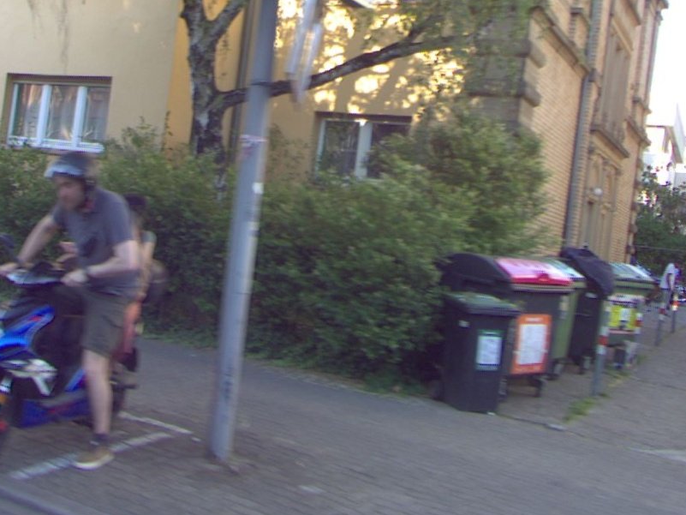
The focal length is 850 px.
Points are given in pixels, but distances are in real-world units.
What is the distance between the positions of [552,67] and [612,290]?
15.7 ft

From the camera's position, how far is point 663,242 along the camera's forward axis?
3909 centimetres

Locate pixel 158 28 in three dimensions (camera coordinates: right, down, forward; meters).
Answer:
(-3.02, -3.60, 13.43)

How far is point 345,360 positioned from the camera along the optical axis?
9.26m

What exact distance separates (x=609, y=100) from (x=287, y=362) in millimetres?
11924

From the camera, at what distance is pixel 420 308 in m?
8.50

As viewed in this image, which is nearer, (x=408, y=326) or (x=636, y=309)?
(x=408, y=326)

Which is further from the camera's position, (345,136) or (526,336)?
(345,136)

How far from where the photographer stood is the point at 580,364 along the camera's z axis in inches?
492

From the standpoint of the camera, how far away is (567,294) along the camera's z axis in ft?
31.3

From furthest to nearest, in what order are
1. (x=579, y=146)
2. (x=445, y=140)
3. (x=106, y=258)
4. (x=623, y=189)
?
(x=623, y=189)
(x=579, y=146)
(x=445, y=140)
(x=106, y=258)

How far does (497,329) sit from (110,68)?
853 centimetres

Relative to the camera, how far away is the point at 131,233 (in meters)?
4.74

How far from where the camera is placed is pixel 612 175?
20.1m

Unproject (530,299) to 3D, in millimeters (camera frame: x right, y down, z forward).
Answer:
(1902, 405, 8977)

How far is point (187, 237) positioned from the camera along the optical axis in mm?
9596

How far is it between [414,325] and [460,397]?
2.56 feet

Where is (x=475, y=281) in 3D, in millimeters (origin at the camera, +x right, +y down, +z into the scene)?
(1329, 230, 8842)

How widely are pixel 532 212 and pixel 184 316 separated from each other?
4.67 metres

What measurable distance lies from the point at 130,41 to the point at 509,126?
6.22 metres

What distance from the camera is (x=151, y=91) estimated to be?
44.1 feet

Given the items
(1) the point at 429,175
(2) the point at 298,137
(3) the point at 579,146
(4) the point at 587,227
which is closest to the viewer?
(1) the point at 429,175

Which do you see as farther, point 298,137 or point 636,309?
point 298,137
